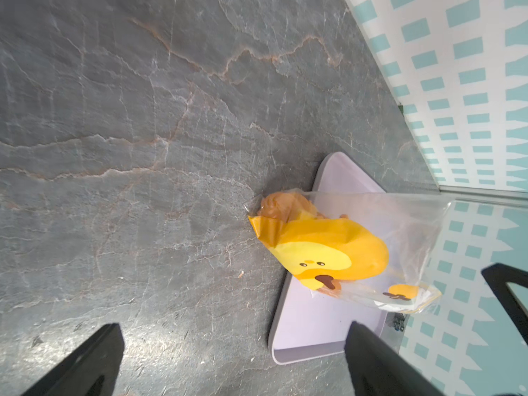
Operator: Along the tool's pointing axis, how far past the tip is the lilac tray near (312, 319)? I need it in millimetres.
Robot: 180 mm
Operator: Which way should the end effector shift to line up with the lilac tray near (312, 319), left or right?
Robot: Right
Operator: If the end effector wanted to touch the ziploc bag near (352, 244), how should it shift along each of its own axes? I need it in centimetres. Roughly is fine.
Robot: Right: 9 cm; down: 2 cm; forward: 9 cm
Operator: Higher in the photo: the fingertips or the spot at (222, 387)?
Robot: The fingertips
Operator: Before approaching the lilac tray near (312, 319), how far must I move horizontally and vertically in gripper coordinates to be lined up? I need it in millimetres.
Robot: Right: 120 mm; down: 213 mm
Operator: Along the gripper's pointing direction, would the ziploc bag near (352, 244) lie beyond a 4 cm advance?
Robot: Yes
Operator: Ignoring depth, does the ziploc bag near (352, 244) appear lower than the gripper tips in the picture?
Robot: No
